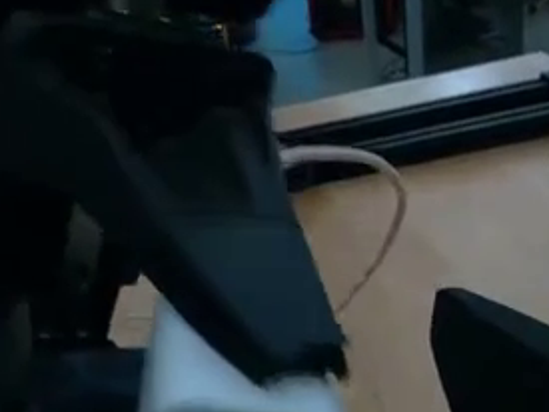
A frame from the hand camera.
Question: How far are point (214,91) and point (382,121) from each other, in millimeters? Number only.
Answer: 429

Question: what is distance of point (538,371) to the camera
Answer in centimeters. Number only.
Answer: 8.3

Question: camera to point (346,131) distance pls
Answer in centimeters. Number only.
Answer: 53.7

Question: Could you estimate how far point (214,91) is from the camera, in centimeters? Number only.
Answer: 12.3

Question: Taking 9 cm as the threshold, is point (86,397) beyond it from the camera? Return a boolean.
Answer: true

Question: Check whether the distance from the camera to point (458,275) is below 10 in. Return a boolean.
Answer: false

